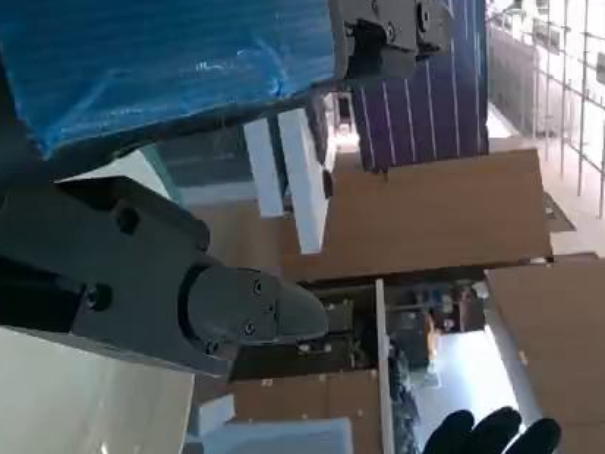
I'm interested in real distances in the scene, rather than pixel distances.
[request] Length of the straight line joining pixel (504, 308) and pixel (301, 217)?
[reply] 2.26 meters
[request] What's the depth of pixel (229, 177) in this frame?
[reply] 1.66 meters
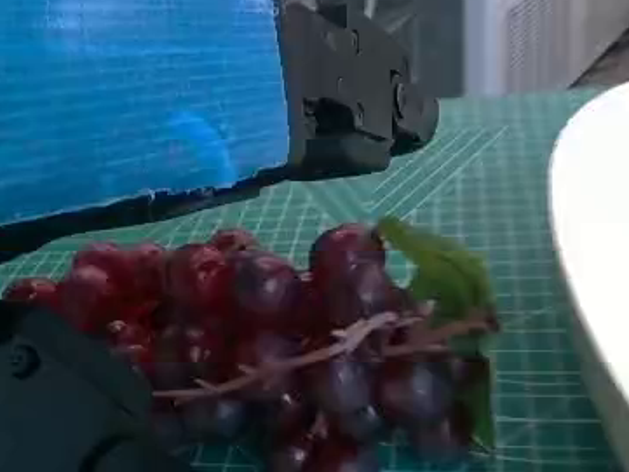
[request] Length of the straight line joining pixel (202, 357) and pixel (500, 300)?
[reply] 0.12 meters
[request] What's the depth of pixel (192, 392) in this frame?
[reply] 0.16 meters
